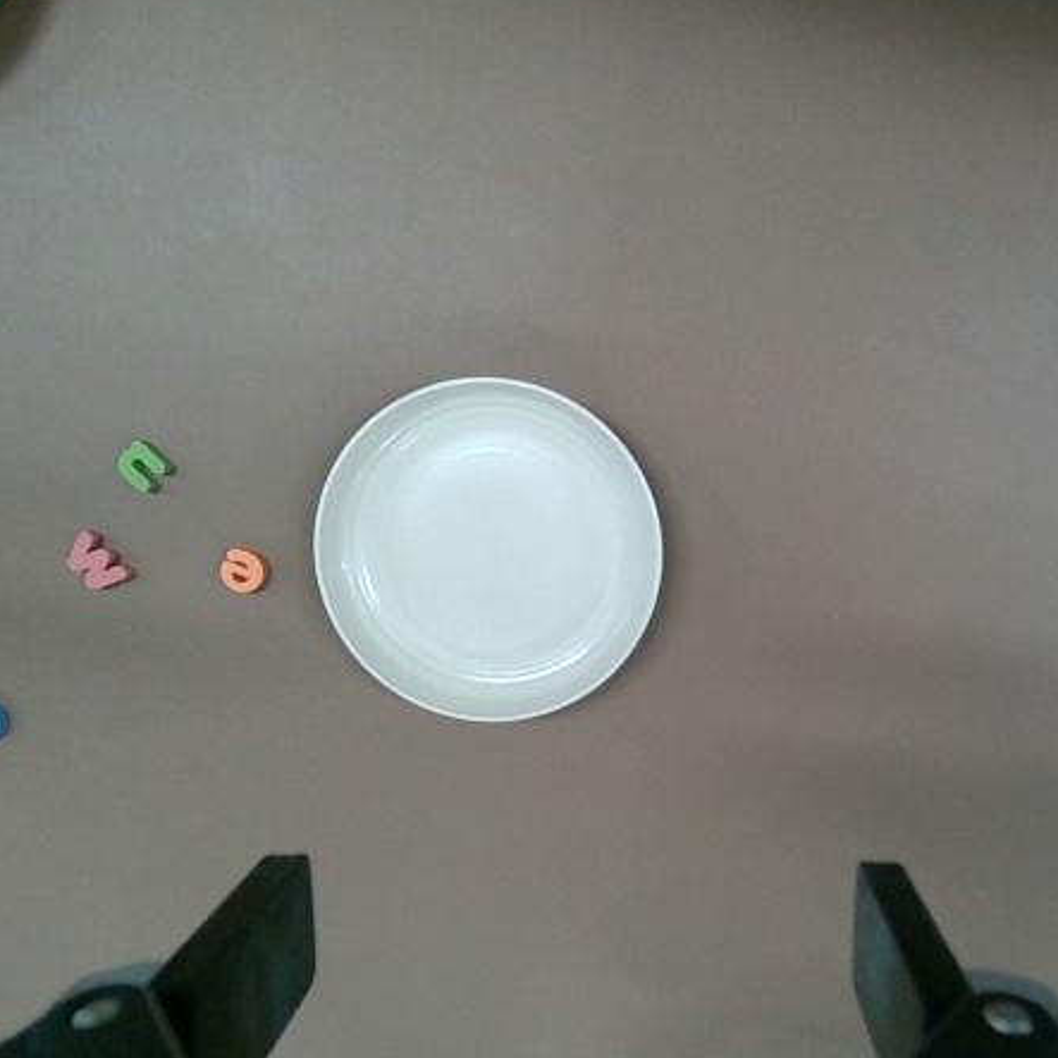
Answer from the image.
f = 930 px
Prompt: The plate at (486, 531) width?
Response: 0.196 metres

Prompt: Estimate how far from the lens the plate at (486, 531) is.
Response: 0.543 metres

